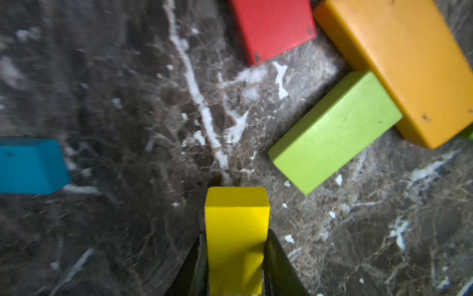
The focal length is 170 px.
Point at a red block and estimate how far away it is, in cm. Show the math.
Position in the image: (275, 24)
Edges: (240, 33), (311, 11)
Apparent size = sqrt((311 - 240)**2 + (33 - 11)**2) = 74 px
Real size ~ 3.0 cm
Distance = focal length * real size / apparent size = 170 * 3.0 / 74 = 6.9 cm
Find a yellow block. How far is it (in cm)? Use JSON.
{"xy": [237, 207], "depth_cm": 7.6}
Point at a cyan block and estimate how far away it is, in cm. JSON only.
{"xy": [38, 154], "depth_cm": 9.3}
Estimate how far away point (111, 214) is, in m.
0.12
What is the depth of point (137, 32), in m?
0.09
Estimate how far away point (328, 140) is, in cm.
8.6
